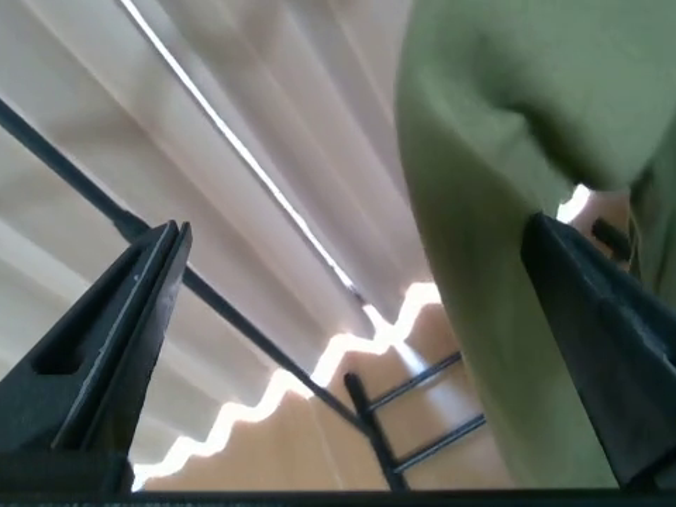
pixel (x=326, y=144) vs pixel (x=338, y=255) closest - pixel (x=326, y=144)
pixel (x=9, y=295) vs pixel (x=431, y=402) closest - pixel (x=9, y=295)
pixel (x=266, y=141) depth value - 81.2 centimetres
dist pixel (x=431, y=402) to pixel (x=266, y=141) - 75.4 centimetres
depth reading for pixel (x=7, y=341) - 88.7 centimetres
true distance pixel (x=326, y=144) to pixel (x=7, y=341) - 74.0 centimetres
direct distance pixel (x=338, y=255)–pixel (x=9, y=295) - 65.4 centimetres
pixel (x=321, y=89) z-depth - 78.5 centimetres
